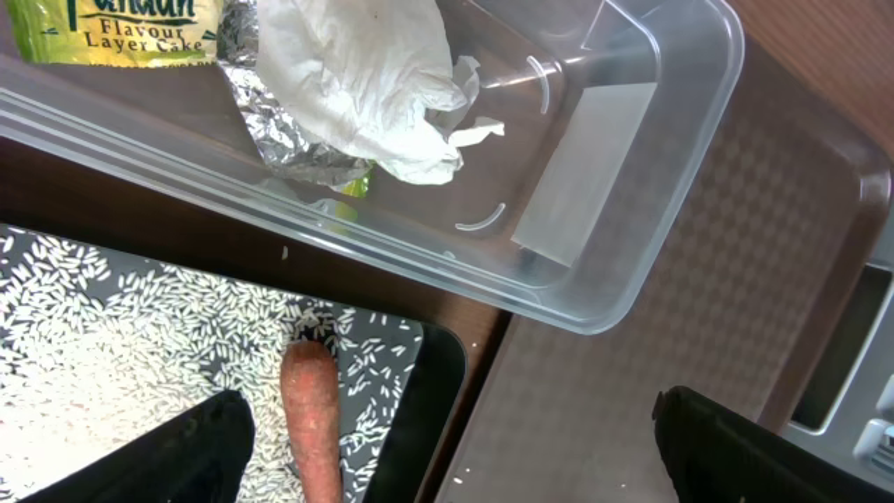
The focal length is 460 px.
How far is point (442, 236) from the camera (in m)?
0.249
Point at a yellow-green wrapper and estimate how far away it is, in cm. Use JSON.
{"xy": [132, 34], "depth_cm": 17.1}
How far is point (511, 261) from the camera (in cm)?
26.7
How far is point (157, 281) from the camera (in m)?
0.203
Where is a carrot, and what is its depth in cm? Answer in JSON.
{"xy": [309, 372], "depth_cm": 21.1}
